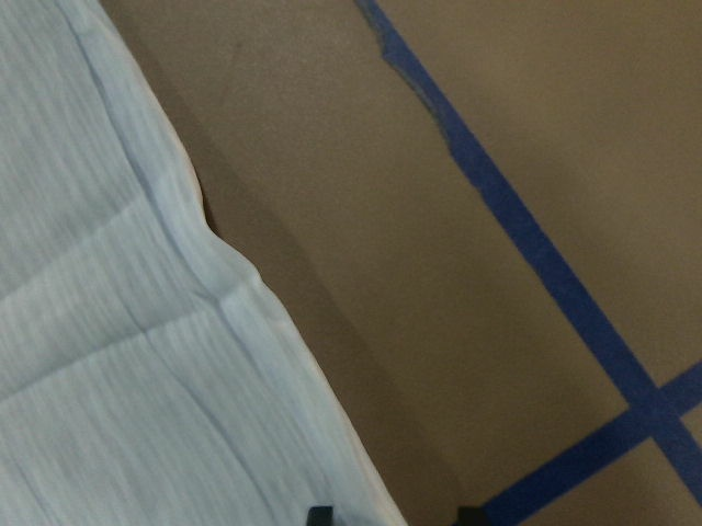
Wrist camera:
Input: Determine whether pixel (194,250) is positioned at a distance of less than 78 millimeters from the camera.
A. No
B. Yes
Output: A
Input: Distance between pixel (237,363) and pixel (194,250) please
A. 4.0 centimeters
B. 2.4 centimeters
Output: A
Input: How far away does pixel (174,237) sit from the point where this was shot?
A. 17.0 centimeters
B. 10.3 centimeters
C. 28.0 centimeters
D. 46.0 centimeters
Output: A
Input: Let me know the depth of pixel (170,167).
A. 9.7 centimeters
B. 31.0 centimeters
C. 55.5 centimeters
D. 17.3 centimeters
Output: D
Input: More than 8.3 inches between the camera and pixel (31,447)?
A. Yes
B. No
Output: B
